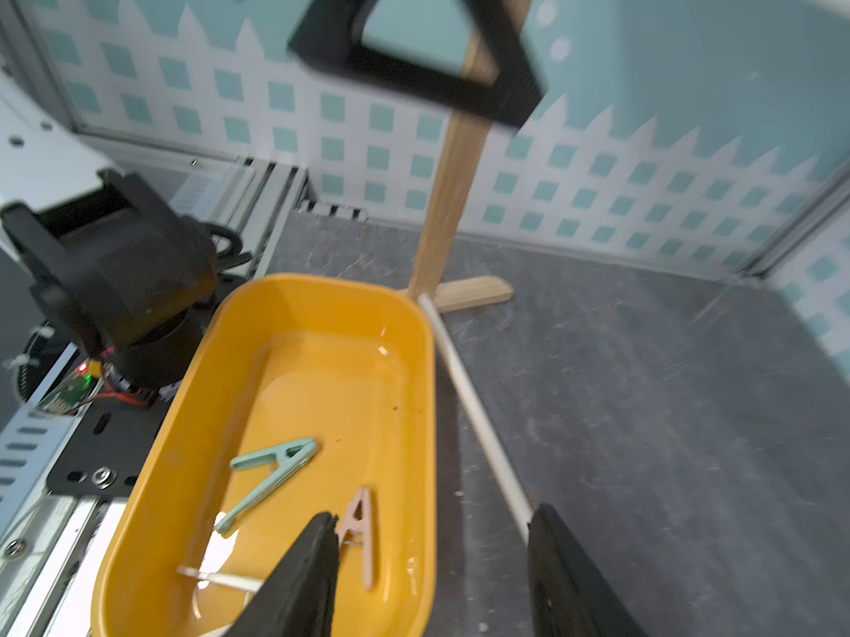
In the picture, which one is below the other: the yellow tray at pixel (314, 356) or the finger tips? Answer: the finger tips
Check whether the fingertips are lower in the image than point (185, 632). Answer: no
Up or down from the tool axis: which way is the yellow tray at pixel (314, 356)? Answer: down
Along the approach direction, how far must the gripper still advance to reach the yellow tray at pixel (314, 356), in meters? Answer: approximately 0.230 meters
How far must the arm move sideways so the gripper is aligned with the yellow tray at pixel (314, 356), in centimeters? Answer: left 10.5 centimeters
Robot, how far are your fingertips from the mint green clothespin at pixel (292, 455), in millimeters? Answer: approximately 222 millimeters
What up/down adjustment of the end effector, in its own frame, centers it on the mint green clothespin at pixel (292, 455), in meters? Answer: down 0.122 meters
